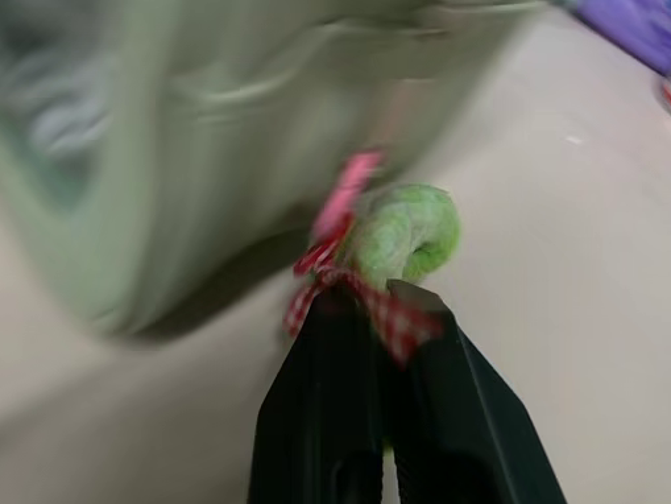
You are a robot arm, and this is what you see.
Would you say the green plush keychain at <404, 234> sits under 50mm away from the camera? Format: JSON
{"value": false}
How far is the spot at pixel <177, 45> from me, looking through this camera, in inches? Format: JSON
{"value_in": 2.6}
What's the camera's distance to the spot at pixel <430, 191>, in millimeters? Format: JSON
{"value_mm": 117}
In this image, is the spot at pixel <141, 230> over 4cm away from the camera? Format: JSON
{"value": true}
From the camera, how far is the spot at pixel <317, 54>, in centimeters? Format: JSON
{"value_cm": 8.2}
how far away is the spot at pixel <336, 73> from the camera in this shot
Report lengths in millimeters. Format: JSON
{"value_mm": 89}
